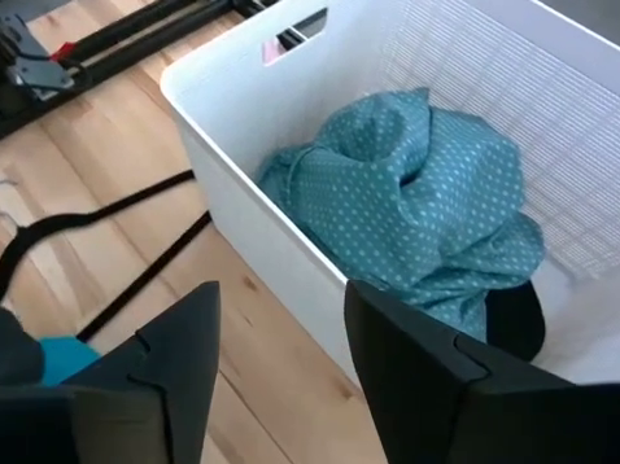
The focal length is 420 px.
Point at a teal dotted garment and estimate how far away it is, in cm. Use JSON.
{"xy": [424, 195], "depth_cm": 28.2}
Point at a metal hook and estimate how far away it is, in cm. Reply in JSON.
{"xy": [13, 217], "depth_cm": 50.4}
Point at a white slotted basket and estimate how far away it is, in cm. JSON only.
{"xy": [228, 130], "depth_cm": 40.5}
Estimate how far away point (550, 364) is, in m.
0.354
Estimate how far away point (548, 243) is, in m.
0.454
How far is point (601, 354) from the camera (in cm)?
31.2
